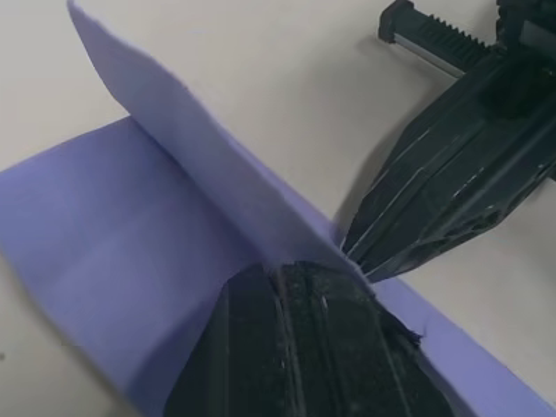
Estimate depth: the point at <411, 264>.
Approx. 12.1 cm
The point at <474, 212> vs the point at <300, 296>: how much deeper into the scene is the first?
Approx. 4.3 cm
What's the length of the vector from the point at <474, 212> to the point at <300, 296>?
Approx. 5.8 cm
